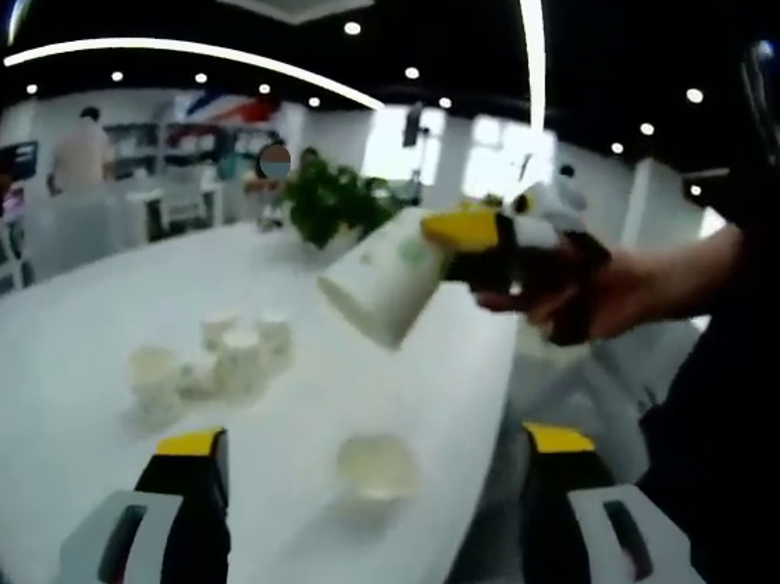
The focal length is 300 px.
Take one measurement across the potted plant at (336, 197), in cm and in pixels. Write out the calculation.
True size: about 26.0 cm
Edge pixels: (293, 225), (369, 178)
Apparent size = sqrt((369 - 293)^2 + (225 - 178)^2) = 89 px
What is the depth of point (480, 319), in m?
0.690
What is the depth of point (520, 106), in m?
3.553
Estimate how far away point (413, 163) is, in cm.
484.7
